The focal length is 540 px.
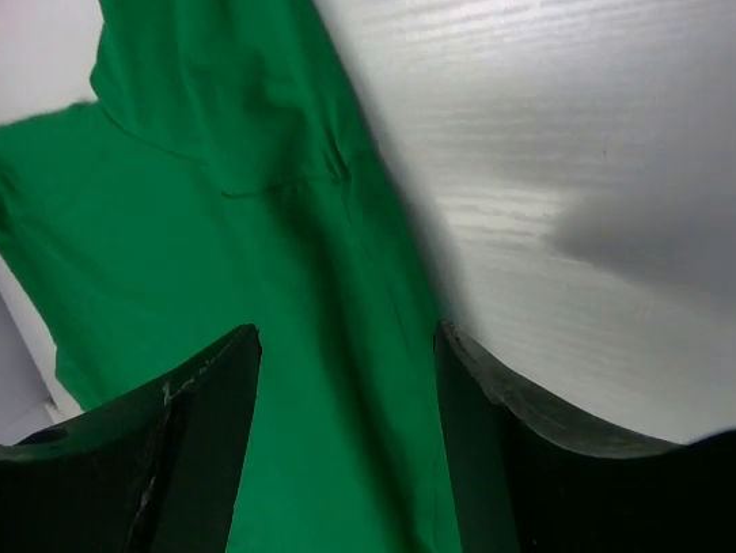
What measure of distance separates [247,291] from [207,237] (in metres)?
0.038

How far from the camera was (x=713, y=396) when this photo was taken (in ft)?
0.491

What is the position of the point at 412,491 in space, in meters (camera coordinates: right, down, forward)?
(0.021, 0.101, 0.254)

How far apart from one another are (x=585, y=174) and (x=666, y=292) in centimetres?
3.9

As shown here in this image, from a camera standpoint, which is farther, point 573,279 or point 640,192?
point 573,279

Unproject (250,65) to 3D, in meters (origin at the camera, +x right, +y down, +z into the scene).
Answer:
(-0.045, -0.081, 0.203)

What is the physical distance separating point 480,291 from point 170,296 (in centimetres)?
24.0

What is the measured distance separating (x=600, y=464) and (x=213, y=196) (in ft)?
0.818

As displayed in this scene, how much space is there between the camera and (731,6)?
11.2cm

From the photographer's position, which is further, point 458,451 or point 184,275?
point 184,275

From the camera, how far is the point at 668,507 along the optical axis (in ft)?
0.137

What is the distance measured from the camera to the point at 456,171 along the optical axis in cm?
17.3

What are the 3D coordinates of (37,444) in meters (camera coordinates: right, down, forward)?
(-0.043, 0.022, 0.069)

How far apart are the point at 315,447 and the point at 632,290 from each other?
0.212 m

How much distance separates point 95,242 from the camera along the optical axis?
401 millimetres

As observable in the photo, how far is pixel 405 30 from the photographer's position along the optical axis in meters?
0.163

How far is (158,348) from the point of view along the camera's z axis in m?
0.411

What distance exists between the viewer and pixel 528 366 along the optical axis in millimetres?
188

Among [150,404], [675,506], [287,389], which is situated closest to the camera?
[675,506]

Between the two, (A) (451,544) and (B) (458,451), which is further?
(A) (451,544)

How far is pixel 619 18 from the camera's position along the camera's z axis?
126 millimetres

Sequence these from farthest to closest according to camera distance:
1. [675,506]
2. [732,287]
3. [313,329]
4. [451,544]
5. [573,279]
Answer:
1. [451,544]
2. [313,329]
3. [573,279]
4. [732,287]
5. [675,506]

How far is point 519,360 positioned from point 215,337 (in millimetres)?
212
